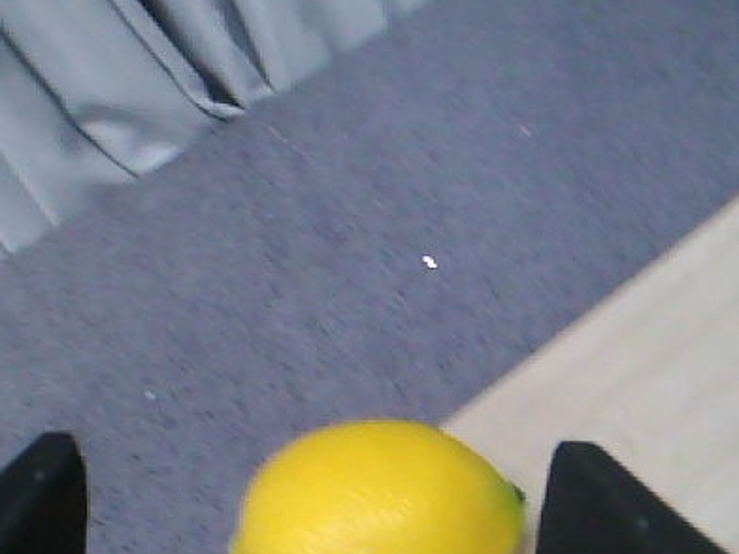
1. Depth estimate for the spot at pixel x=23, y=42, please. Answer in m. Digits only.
0.541
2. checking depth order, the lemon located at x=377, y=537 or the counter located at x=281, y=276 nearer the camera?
lemon
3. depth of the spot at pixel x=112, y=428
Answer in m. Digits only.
0.440
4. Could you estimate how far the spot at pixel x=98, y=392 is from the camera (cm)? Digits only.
46.3
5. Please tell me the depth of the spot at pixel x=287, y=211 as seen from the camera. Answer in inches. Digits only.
21.0
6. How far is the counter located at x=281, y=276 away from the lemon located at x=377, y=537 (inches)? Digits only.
9.7
